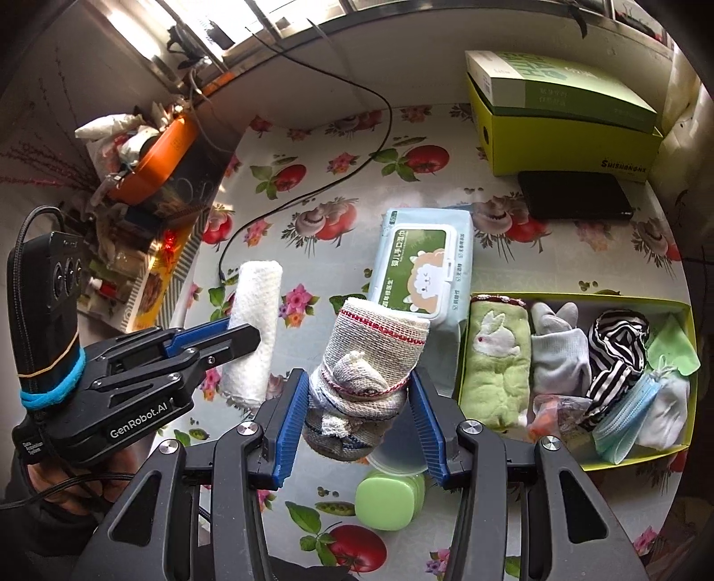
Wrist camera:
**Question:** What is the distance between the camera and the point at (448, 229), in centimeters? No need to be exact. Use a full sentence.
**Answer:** From where the picture was taken, the point at (448, 229) is about 23 cm away.

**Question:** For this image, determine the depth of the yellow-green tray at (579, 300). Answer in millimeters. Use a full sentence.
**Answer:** The camera sees the yellow-green tray at (579, 300) at a depth of 192 mm.

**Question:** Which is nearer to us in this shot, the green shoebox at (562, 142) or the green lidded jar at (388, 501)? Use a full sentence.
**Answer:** Between the green shoebox at (562, 142) and the green lidded jar at (388, 501), the one more in the foreground is the green lidded jar.

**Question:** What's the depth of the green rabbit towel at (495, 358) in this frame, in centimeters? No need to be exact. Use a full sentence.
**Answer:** Relative to the camera, the green rabbit towel at (495, 358) sits at a depth of 20 cm.

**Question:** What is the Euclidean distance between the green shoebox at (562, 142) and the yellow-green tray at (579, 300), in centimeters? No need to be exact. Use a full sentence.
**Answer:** A straight line from the green shoebox at (562, 142) to the yellow-green tray at (579, 300) would be 20 cm long.

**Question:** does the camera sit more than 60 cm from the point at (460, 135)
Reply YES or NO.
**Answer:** NO

